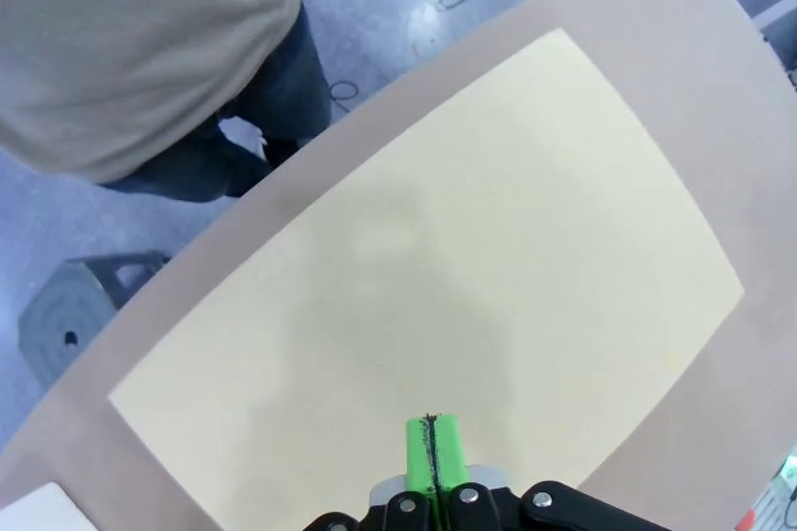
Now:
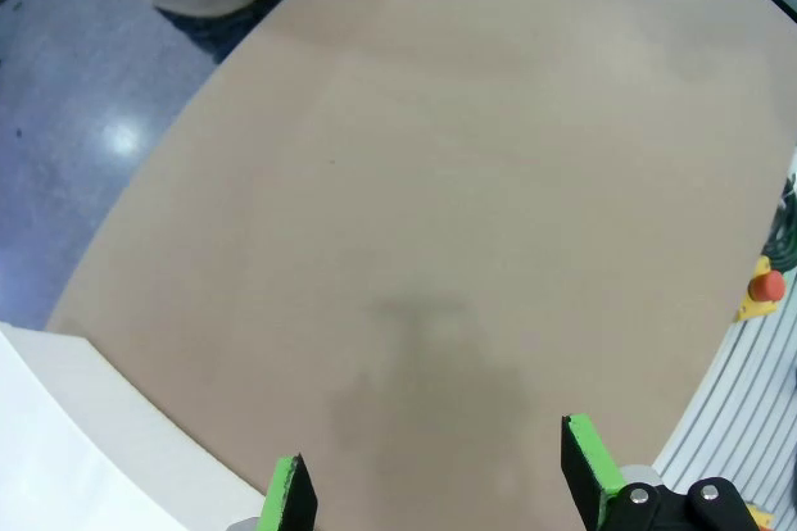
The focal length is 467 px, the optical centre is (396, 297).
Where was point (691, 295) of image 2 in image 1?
out of view
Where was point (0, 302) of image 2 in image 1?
out of view
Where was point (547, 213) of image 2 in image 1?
[592, 478]
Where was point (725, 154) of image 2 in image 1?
[762, 421]
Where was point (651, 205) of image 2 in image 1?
[682, 474]
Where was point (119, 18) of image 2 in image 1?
out of view
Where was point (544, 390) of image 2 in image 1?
out of view
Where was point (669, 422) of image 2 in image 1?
out of view
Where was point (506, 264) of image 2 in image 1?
hidden
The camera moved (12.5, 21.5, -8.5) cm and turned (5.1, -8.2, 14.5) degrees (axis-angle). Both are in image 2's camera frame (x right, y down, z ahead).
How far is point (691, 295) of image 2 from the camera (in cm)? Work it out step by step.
In image 1: out of view, so can't triangulate
Depth by eye: about 40.0 cm
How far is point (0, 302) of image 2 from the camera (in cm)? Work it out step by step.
In image 1: out of view, so can't triangulate
Depth by eye: about 150.6 cm
